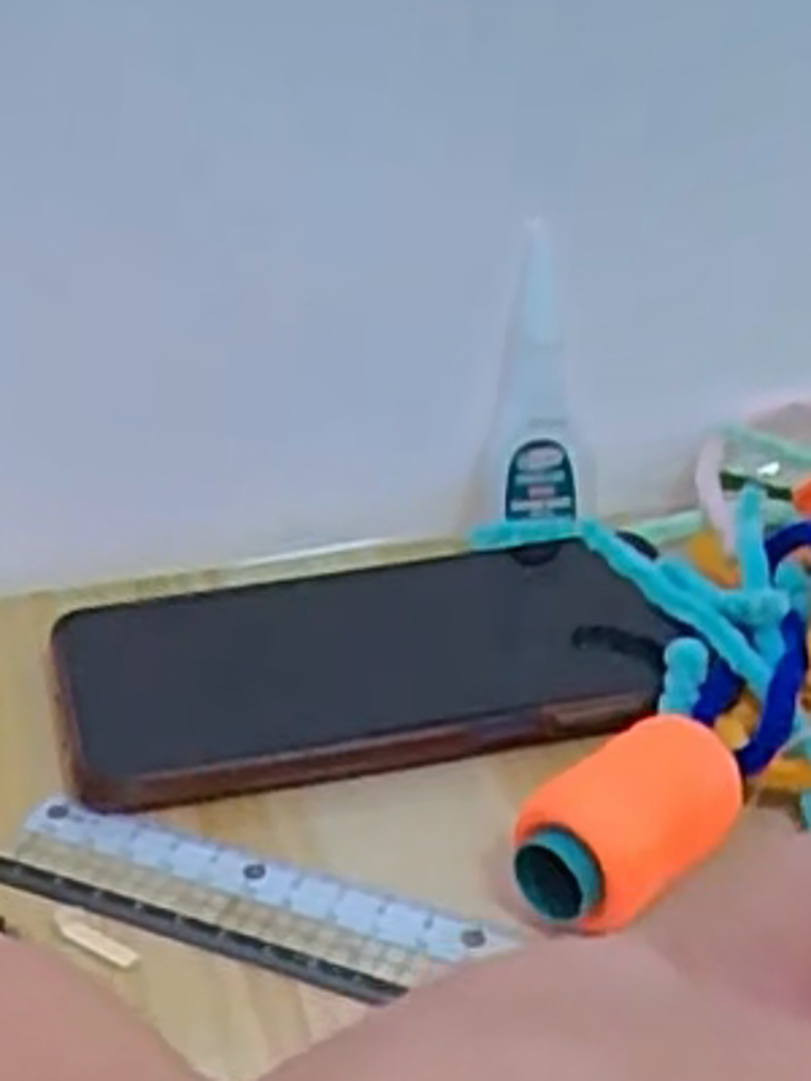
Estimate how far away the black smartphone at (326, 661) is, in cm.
39.5
